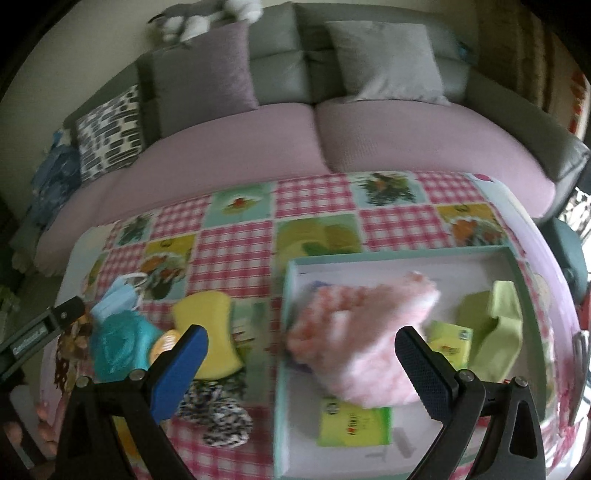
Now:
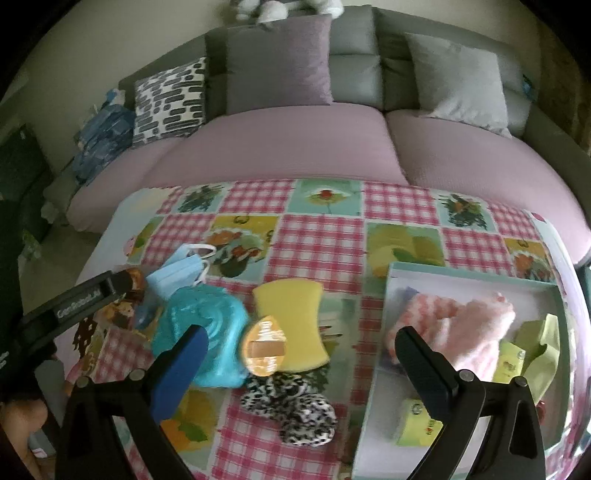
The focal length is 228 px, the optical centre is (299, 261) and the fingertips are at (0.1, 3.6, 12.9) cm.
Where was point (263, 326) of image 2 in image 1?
[166, 340]
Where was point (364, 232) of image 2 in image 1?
[273, 232]
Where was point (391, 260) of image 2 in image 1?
[296, 256]
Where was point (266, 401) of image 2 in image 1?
[191, 407]
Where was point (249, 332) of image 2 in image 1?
[155, 346]
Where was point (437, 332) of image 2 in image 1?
[328, 327]
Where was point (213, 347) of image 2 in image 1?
[128, 363]
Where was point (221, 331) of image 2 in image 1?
[134, 348]
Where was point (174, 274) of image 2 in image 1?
[111, 305]
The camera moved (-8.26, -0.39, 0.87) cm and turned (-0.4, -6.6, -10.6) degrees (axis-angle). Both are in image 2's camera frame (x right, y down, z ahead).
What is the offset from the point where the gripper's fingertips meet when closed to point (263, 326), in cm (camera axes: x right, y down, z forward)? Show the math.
Match in image 1: (166, 340)
Lens distortion: too large to triangulate
Depth ≈ 18.0 cm
Right of the camera ≈ -3.0 cm
Down from the camera ≈ 5.3 cm
From the fingertips = (right, down, depth) − fingertips = (-3.0, 5.3, 18.0) − (0.1, 3.6, 12.9) = (-3.1, 1.7, 5.1) cm
Is that point where the fingertips would close? no
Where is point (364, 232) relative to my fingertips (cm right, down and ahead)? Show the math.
Match in image 1: (273, 232)
Lens distortion: small
With the camera's turn undone = (273, 232) rotated by (0.4, 6.6, 10.6) degrees = (305, 229)
Shift in x = 305 − 364 = -59 px
Pixels from centre = 305 − 299 = 6 px
Depth = (focal length × move right − pixels from centre × move ahead) / shift = (228 × (-8.26) − 6 × 0.87) / (-59) = (-1883.28 − 5.22) / (-59) = -1888.5 / (-59) = 32.0 cm
Right of the camera ≈ 9.3 cm
Down from the camera ≈ -4.2 cm
From the fingertips = (right, down, depth) − fingertips = (9.3, -4.2, 32.0) − (0.1, 3.6, 12.9) = (9.2, -7.8, 19.1) cm
Is that point where the fingertips would close? no
